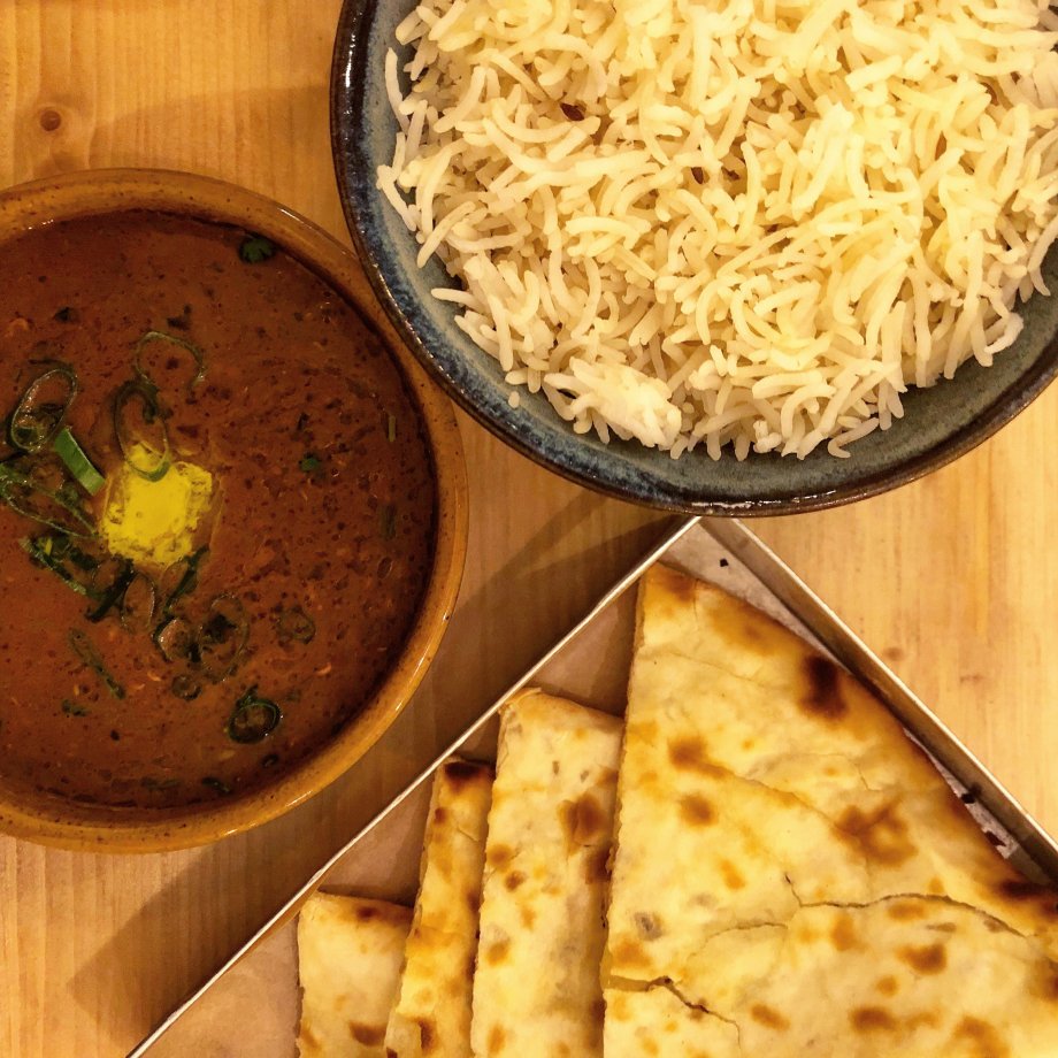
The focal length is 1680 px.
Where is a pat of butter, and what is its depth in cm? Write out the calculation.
Location: (155, 511)
Endpoints: (112, 552), (201, 468)
Size in the image = sqrt((201 - 112)**2 + (552 - 468)**2) = 122 px
Actual size ~ 2.4 cm
Distance = focal length * actual size / size in the image = 1680 * 2.4 / 122 = 33.0 cm
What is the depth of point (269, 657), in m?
0.33
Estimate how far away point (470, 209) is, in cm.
30.3
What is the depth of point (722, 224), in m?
0.30
